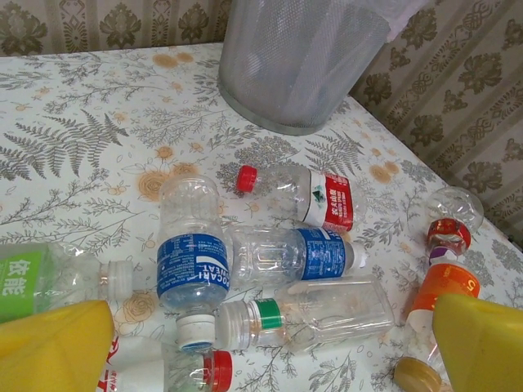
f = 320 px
**Question:** Camera's view: is rightward or leftward the way to push the green bottle at (33, 282) so it ends up touching the red label at (337, 203)?
**Answer:** rightward

**Question:** Suppose a hand passes sideways just in front of the lens, blocking the red label at (337, 203) later than the green bottle at (33, 282). From which side, left or right, did it enter?
**Answer:** left

**Question:** Would the red label at (337, 203) need a longer hook than the green bottle at (33, 282) to pull it in to the camera?
**Answer:** yes

**Question:** Pulled directly away from the camera, would the red label at (337, 203) lead the way ahead of the green bottle at (33, 282)?
**Answer:** yes

